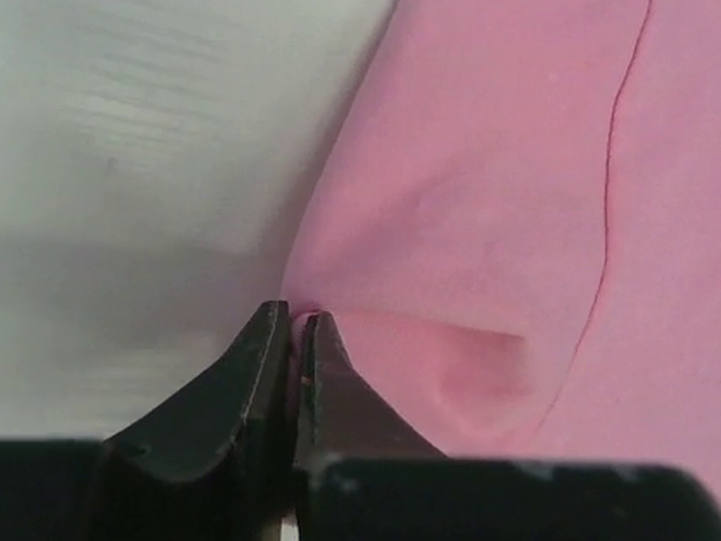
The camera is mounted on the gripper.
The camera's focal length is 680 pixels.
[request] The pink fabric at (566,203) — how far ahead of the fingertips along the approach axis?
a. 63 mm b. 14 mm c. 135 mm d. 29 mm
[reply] a.
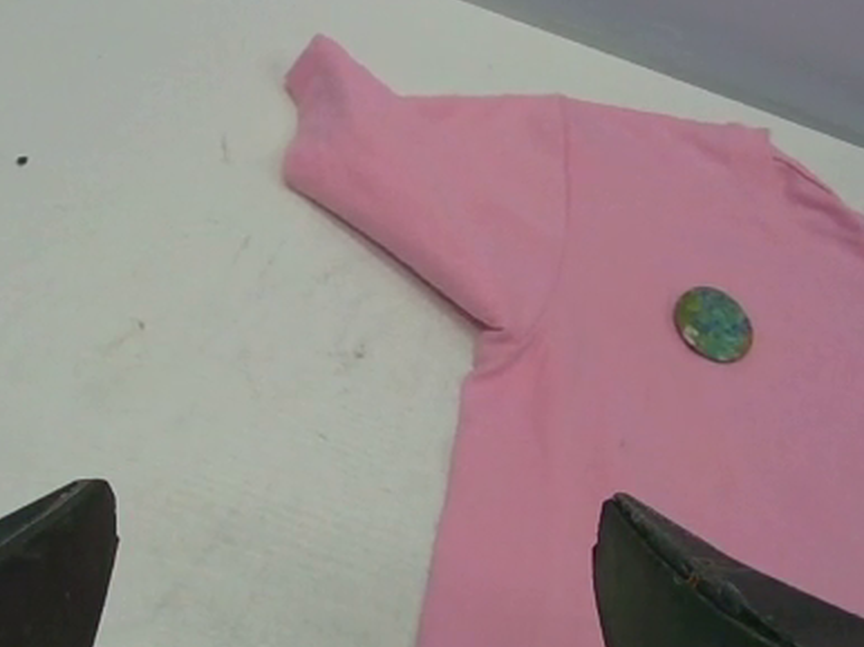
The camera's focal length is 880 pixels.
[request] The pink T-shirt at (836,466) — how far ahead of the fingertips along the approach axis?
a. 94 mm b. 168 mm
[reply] b.
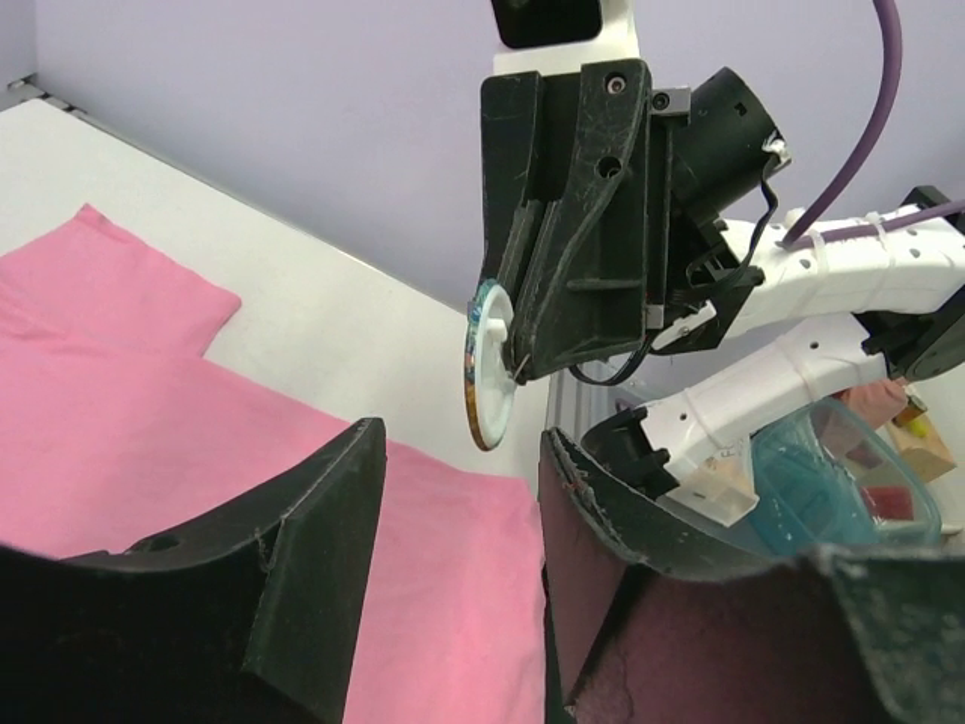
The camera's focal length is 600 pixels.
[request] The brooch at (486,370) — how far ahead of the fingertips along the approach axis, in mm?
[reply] 9 mm
